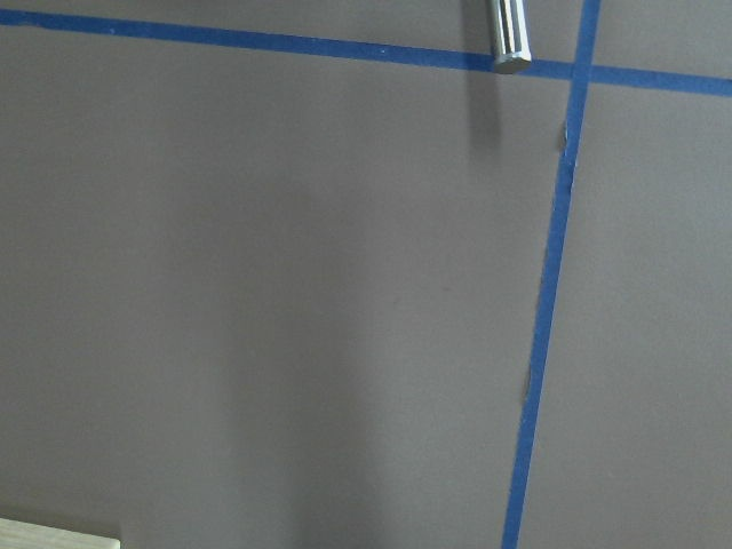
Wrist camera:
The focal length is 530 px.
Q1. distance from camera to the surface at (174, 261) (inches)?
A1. approx. 13.5 in

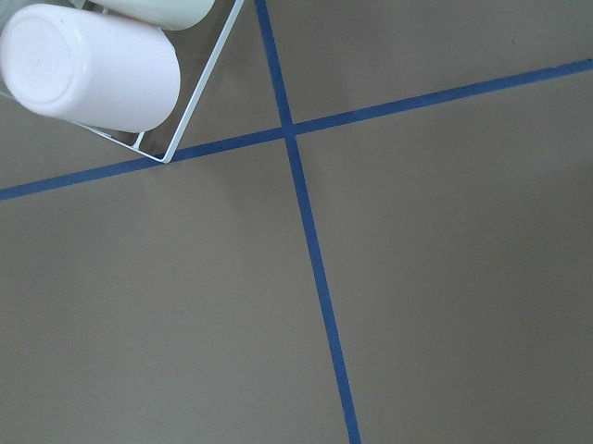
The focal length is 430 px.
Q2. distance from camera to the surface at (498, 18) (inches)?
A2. approx. 14.5 in

